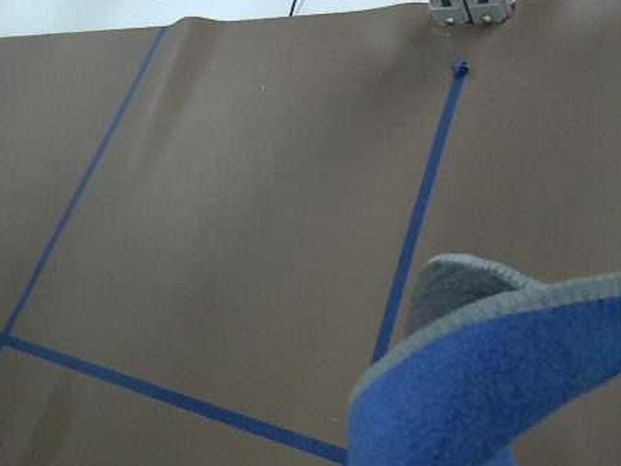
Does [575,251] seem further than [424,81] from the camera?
No

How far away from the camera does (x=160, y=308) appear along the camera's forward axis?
576 mm

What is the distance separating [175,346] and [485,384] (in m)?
0.438

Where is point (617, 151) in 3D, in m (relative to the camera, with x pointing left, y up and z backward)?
(-0.217, 0.057, -0.444)

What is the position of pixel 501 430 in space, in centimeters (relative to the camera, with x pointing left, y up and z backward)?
(-4.3, -4.5, -14.7)

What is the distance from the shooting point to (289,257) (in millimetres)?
536

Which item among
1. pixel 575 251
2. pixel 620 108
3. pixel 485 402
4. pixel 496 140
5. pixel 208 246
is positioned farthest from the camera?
pixel 208 246

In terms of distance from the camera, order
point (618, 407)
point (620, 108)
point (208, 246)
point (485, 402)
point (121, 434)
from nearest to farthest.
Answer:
point (485, 402)
point (618, 407)
point (620, 108)
point (121, 434)
point (208, 246)

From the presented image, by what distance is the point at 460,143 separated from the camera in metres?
0.507

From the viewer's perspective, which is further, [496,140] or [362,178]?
[362,178]

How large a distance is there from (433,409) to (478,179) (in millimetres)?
363

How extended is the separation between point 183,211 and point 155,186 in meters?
0.057

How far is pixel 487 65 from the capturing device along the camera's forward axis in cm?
52.8

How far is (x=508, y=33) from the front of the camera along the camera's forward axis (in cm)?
53.2

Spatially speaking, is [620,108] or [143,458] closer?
[620,108]

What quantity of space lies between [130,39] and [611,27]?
56.2 centimetres

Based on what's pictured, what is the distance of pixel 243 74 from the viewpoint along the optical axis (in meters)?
0.670

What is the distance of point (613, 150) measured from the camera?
44.6 cm

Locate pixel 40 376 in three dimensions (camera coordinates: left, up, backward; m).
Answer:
(0.249, -0.132, -0.607)

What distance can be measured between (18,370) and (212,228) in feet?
0.765

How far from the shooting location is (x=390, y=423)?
0.151m

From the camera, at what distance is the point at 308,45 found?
0.643 m

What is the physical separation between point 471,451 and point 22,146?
0.781 metres
